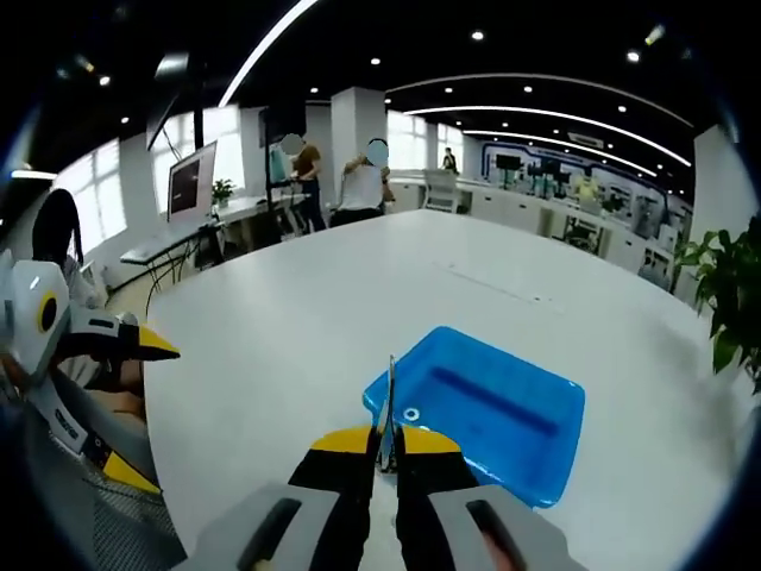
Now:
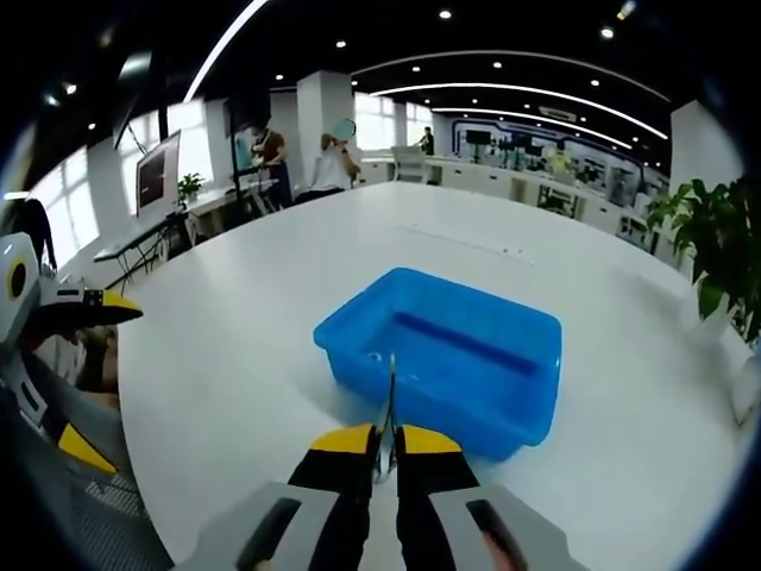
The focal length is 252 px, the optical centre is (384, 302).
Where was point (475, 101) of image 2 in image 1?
[505, 125]
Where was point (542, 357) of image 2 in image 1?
[565, 421]
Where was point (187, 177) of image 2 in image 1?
[219, 183]
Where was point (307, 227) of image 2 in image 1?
[342, 257]
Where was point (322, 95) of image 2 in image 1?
[356, 112]
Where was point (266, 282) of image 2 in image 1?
[302, 317]
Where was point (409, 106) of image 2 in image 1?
[441, 127]
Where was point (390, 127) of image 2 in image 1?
[422, 148]
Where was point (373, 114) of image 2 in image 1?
[406, 133]
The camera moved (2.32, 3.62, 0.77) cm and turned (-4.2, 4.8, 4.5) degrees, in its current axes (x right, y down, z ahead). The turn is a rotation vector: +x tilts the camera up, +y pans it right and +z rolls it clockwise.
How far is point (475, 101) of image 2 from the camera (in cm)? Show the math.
In image 1: (505, 125)
Lens distortion: too large to triangulate
Estimated depth: about 389.3 cm
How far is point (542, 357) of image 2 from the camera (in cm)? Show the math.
In image 1: (565, 421)
Lens distortion: too large to triangulate
Estimated depth: about 18.5 cm
